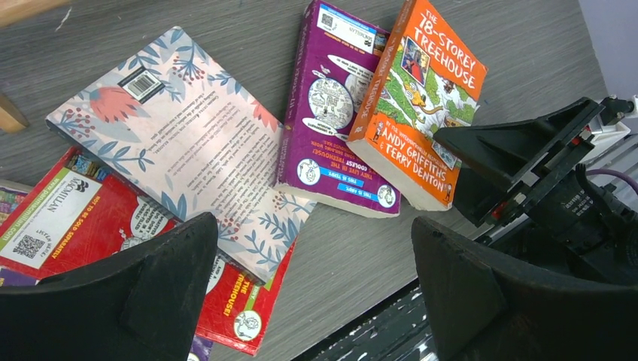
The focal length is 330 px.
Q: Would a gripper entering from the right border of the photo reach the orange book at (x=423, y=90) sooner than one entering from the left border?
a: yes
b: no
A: a
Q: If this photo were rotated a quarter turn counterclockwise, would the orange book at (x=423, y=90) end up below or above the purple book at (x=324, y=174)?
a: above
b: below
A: a
